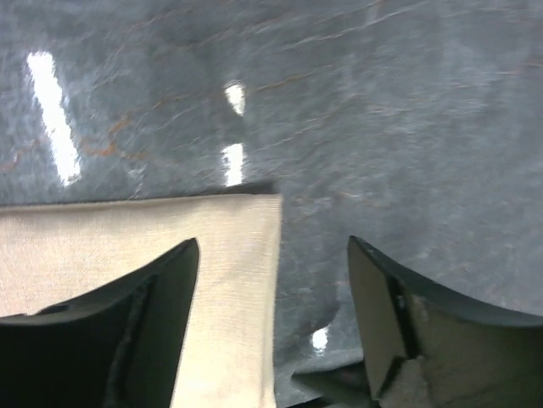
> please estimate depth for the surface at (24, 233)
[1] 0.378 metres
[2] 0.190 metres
2
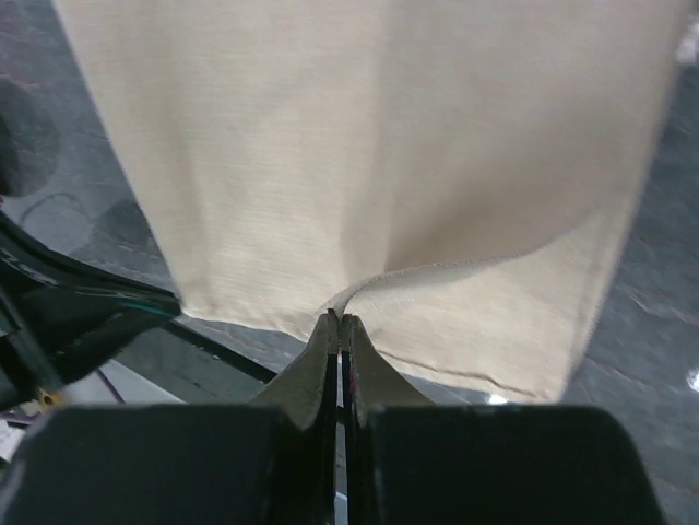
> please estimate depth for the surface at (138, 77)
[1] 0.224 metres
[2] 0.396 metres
1
